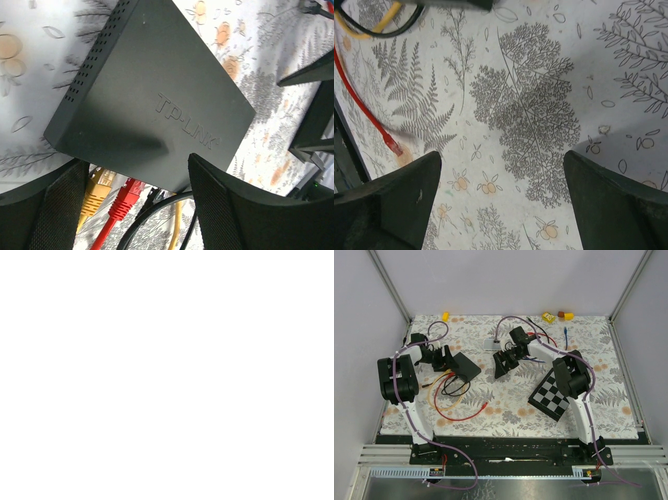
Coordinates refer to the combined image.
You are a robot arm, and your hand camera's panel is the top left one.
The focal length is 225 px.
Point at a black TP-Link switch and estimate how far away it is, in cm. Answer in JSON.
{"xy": [150, 94], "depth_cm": 13.3}
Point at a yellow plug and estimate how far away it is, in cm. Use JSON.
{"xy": [100, 190], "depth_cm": 13.8}
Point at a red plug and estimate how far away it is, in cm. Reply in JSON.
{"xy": [126, 194], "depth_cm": 15.3}
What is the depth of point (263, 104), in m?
0.29
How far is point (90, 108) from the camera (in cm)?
11.4
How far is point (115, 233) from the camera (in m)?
0.20
